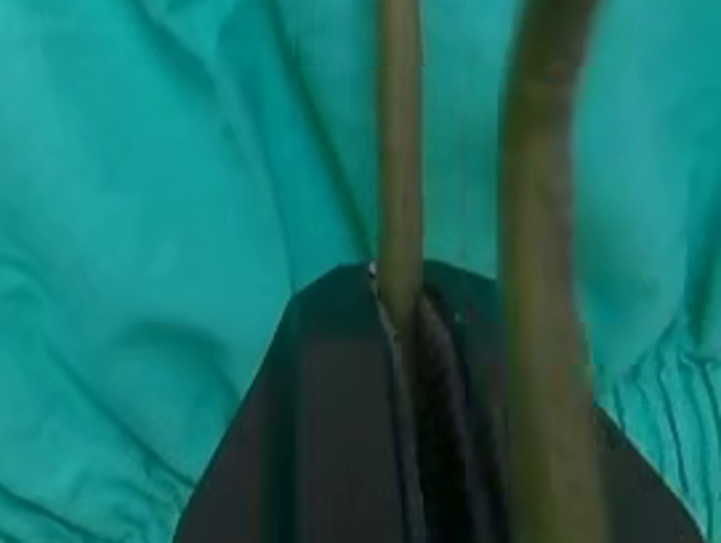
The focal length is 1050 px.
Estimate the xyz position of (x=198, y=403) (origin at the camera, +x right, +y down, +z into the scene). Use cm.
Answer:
(-1.7, 1.4, 11.0)

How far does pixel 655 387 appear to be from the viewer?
12.3cm

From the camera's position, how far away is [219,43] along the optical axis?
107 mm

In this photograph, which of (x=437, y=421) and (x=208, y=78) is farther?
(x=208, y=78)

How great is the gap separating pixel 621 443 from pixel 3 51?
0.236ft

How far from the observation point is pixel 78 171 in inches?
4.19

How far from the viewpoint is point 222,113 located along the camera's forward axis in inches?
4.27

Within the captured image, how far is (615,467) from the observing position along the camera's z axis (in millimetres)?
72

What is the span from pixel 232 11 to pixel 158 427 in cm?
4.4

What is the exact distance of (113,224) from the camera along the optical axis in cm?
10.7

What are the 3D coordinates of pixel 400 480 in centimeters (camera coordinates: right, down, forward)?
(0.2, 1.3, 6.8)

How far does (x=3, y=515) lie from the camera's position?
0.352 ft

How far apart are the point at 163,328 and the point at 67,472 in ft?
0.059

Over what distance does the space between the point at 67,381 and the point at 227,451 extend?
0.044m

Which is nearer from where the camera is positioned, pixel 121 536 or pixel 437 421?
pixel 437 421

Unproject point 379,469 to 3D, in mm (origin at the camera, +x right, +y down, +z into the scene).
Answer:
(1, 13, 68)

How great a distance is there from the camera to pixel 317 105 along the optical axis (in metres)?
0.105

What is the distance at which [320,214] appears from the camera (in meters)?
0.110

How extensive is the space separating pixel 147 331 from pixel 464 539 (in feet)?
0.161

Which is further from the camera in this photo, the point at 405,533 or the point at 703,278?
the point at 703,278

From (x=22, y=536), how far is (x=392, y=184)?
55 mm
